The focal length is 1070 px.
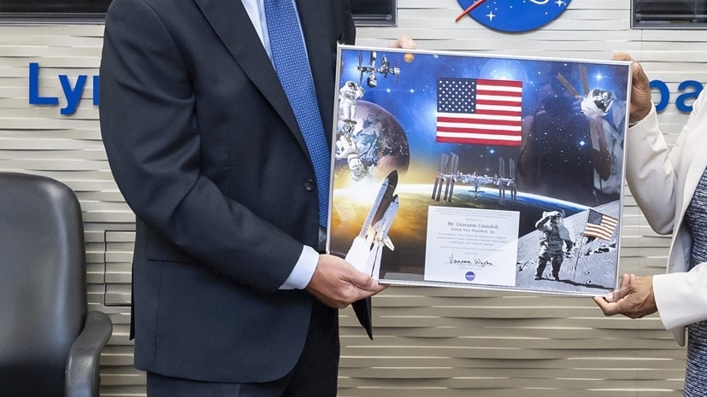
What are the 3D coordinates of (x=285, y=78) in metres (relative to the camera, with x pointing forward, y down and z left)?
(2.39, -0.27, 0.15)

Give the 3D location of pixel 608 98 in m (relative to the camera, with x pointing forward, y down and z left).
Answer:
(2.40, -0.23, -0.58)

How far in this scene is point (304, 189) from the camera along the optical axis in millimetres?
2397

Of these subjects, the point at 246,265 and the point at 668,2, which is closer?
the point at 246,265

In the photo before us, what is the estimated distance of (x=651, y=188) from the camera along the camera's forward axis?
251cm

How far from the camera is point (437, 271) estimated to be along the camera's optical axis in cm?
244

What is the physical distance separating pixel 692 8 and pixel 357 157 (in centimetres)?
174

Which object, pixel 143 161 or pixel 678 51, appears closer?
pixel 143 161

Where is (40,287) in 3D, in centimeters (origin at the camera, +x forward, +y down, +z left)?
(357, 27, 97)

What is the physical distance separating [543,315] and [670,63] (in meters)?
0.97

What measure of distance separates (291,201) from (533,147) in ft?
1.82

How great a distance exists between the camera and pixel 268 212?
2.38m

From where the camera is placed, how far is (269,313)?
238 centimetres

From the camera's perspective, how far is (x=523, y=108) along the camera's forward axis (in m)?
2.41

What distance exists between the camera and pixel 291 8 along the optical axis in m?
2.43

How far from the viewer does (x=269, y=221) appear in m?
2.37

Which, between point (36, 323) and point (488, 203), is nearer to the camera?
point (488, 203)

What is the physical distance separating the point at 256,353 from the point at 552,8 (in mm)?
1731

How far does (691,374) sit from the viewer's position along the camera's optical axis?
236cm

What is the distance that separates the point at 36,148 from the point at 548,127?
2064 mm

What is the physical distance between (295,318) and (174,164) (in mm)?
422
